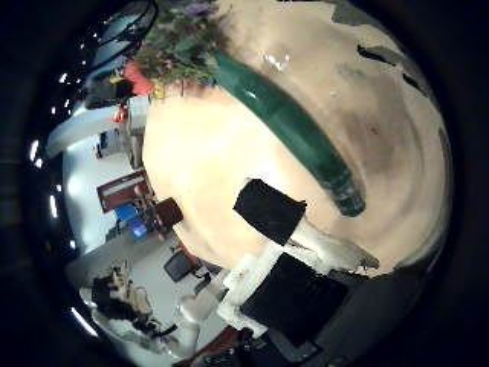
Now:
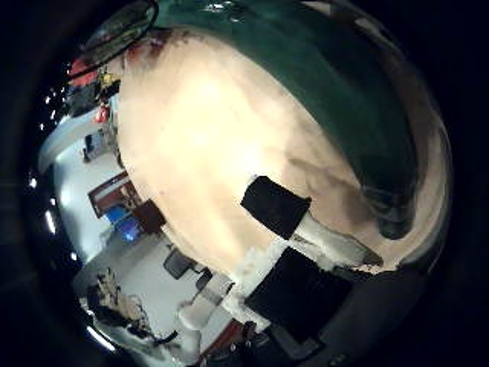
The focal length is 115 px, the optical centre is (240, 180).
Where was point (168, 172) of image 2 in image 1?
[203, 174]
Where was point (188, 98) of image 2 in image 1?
[229, 131]
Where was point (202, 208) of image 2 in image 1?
[226, 201]
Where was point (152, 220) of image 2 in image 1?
[171, 216]
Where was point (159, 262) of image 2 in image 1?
[160, 263]
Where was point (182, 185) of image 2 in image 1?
[213, 185]
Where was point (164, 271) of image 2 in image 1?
[164, 273]
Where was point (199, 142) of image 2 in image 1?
[233, 158]
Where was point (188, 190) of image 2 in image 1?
[218, 188]
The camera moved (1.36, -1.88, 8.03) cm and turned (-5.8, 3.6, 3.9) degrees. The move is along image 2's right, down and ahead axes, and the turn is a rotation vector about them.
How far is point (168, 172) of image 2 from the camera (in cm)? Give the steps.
Match in image 1: (203, 174)
Lens distortion: too large to triangulate
Estimated depth ≈ 17.0 cm
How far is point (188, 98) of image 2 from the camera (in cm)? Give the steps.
Match in image 1: (229, 131)
Lens distortion: too large to triangulate
Estimated depth ≈ 8.8 cm
